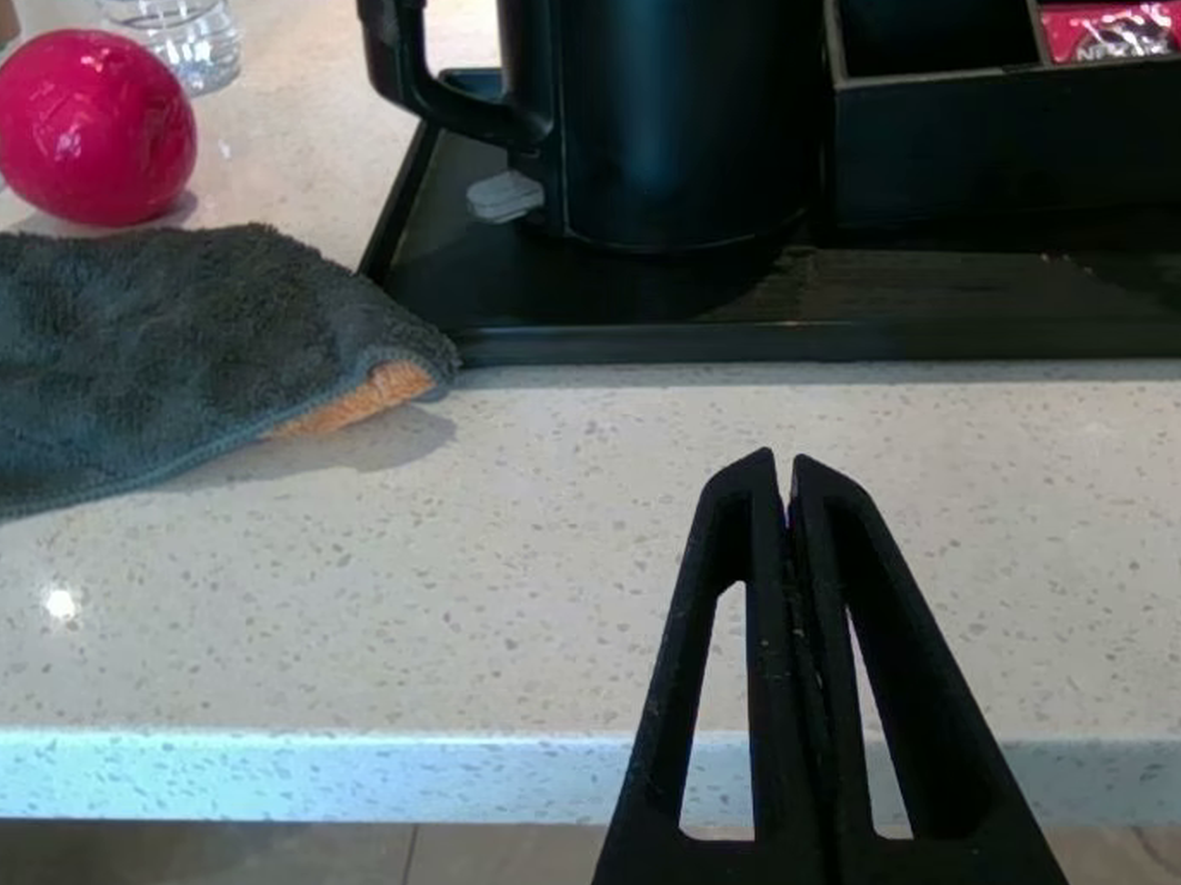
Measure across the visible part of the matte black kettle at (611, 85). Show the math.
Actual span ≈ 17.6 cm
Edges: (375, 85), (822, 85)
Apparent span = 822 - 375 = 447 px
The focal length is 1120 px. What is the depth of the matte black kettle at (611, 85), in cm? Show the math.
Distance = focal length * actual span / apparent span = 1120 * 17.6 / 447 = 44.1 cm
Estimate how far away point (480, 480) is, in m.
0.372
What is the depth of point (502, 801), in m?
0.314
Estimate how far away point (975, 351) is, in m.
0.410
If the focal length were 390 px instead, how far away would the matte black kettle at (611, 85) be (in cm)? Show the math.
Distance = focal length * actual span / apparent span = 390 * 17.6 / 447 = 15.4 cm
